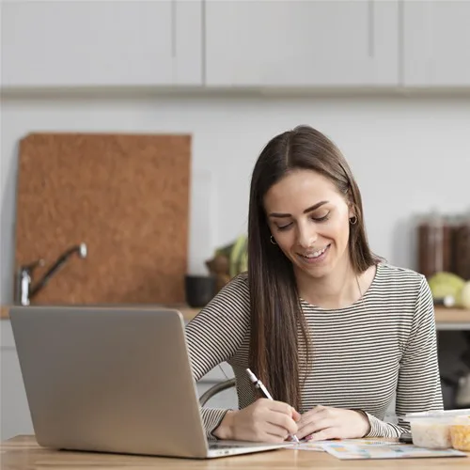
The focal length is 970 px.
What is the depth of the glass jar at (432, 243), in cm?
368.0
